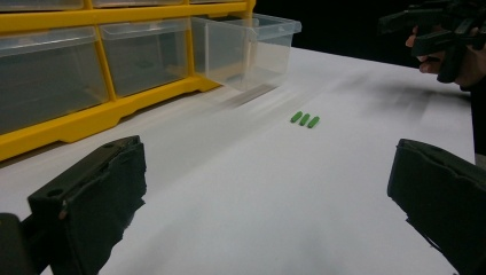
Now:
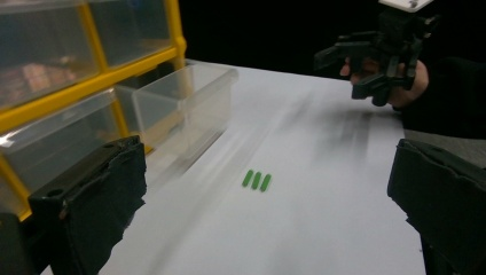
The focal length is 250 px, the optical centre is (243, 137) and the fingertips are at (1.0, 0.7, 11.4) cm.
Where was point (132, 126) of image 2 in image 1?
[199, 66]
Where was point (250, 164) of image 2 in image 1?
[300, 109]
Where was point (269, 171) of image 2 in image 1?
[318, 115]
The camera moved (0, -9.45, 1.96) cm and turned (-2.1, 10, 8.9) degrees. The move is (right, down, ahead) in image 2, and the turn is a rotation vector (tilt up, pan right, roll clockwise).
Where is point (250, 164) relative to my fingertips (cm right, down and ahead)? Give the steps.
Same point in image 1: (300, 109)
Lens distortion: small
Without the rotation = (300, 109) rotated by (2.1, -10, -8.9) degrees = (250, 95)
Parallax in y = 95 - 164 = -69 px
Pixels from centre = 95 - 137 = -42 px
Depth = (focal length * move down - pixels from centre * move ahead) / parallax = (250 * (-9.45) - (-42) * 1.96) / (-69) = (-2362.5 - (-82.32)) / (-69) = -2280.18 / (-69) = 33.0 cm
Right of the camera = (x - centre x) * depth / focal length = (250 - 243) * 33.0 / 250 = 0.9 cm
Down from the camera = (y - centre y) * depth / focal length = (164 - 137) * 33.0 / 250 = 3.6 cm
From the fingertips = (right, down, depth) - fingertips = (0.9, 3.6, 33.0) - (1.0, 0.7, 11.4) = (-0.1, 2.9, 21.6) cm
Between the fingers? no
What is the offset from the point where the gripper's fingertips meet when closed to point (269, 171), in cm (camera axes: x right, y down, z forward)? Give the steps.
Same point in image 1: (318, 115)
Lens distortion: small
Without the rotation = (318, 115) rotated by (2.1, -10, -8.9) degrees = (268, 99)
Parallax in y = 99 - 171 = -72 px
Pixels from centre = 99 - 137 = -38 px
Depth = (focal length * move down - pixels from centre * move ahead) / parallax = (250 * (-9.45) - (-38) * 1.96) / (-72) = (-2362.5 - (-74.48)) / (-72) = -2288.02 / (-72) = 31.8 cm
Right of the camera = (x - centre x) * depth / focal length = (269 - 243) * 31.8 / 250 = 3.3 cm
Down from the camera = (y - centre y) * depth / focal length = (171 - 137) * 31.8 / 250 = 4.3 cm
From the fingertips = (right, down, depth) - fingertips = (3.3, 4.3, 31.8) - (1.0, 0.7, 11.4) = (2.3, 3.6, 20.4) cm
Between the fingers? no
